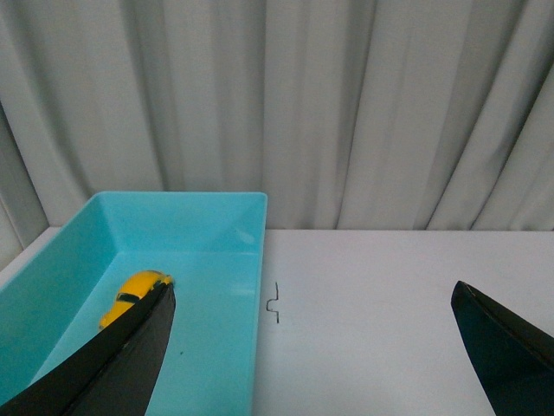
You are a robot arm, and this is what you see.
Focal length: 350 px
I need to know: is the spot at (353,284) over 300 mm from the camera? yes
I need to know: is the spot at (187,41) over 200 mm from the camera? yes
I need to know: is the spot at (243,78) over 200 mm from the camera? yes
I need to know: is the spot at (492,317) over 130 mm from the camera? no
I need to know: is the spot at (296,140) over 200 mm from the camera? yes
